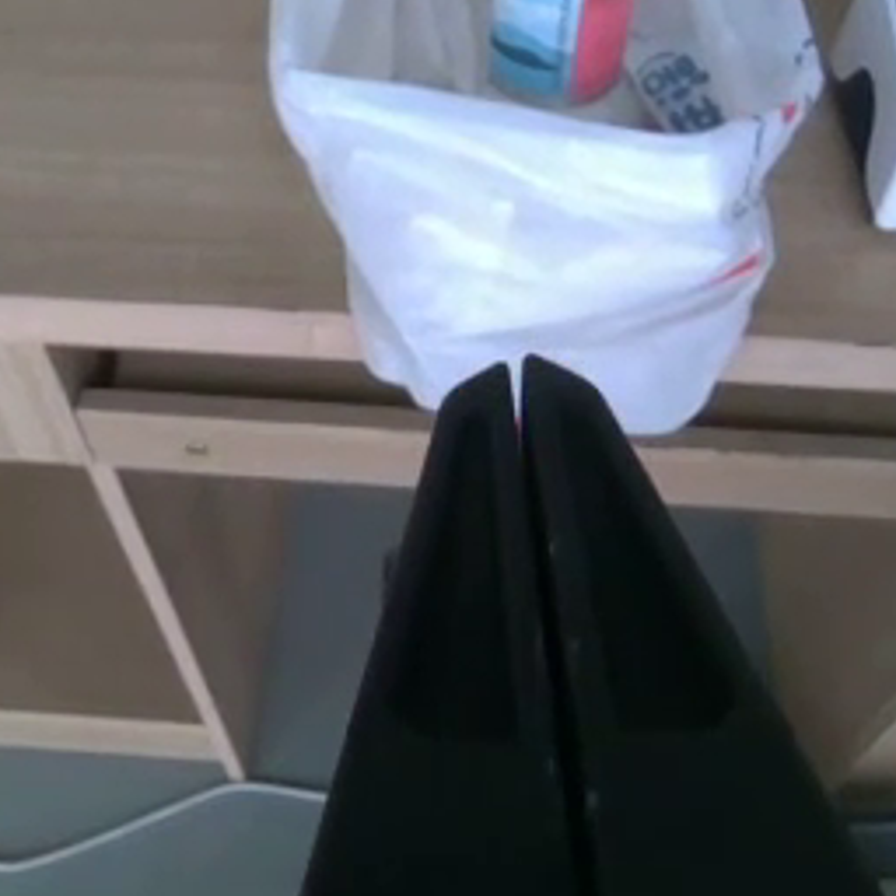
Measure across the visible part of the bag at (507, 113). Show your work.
True size ≈ 17.5 cm
Edges: (276, 100), (793, 130)
Size in pixels = √((793 − 276)² + (130 − 100)²) = 518 px
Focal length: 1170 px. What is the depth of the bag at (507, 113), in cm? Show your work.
Depth = focal length × true size ÷ size in pixels = 1170 × 17.5 ÷ 518 = 39.5 cm
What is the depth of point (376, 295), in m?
0.407
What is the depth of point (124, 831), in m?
1.056
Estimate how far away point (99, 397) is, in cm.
55.7
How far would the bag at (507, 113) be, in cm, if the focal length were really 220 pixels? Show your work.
Depth = focal length × true size ÷ size in pixels = 220 × 17.5 ÷ 518 = 7.4 cm
